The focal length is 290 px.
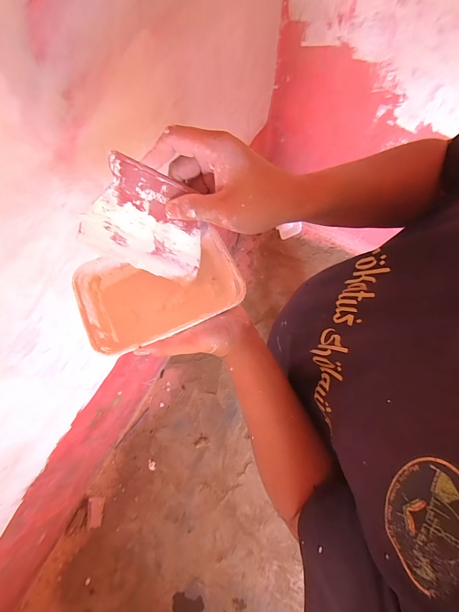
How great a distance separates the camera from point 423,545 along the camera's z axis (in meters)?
0.156

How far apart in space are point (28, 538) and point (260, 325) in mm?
1262

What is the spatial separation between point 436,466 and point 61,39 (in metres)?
0.579

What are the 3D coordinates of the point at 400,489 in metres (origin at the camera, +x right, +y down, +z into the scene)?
(0.101, 0.109, 0.172)

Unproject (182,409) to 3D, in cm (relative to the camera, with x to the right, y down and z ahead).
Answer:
(-23.6, 52.1, 145.9)

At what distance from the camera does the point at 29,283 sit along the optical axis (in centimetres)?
49.7

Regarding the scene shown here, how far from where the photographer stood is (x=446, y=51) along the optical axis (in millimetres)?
763

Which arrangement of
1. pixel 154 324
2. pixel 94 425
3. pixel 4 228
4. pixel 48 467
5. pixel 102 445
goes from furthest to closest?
1. pixel 102 445
2. pixel 94 425
3. pixel 48 467
4. pixel 4 228
5. pixel 154 324

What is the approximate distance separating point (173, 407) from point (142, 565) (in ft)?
2.264

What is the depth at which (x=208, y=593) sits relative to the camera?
4.083 feet

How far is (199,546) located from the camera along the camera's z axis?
4.164ft

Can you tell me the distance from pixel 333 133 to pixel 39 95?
106.9 cm

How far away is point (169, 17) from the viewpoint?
0.545 metres

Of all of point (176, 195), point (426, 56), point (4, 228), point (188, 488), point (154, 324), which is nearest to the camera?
point (176, 195)

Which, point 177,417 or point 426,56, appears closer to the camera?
point 426,56

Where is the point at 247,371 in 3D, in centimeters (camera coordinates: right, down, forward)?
(2.2, 7.9, 35.0)

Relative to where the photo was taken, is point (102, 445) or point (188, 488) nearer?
point (102, 445)

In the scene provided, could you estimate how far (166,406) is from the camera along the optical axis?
1464 millimetres

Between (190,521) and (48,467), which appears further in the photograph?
(190,521)

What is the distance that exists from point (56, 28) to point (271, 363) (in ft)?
1.625

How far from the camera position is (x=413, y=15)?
73.2cm

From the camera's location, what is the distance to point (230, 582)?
4.117ft

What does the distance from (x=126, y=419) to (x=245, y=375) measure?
1217 mm
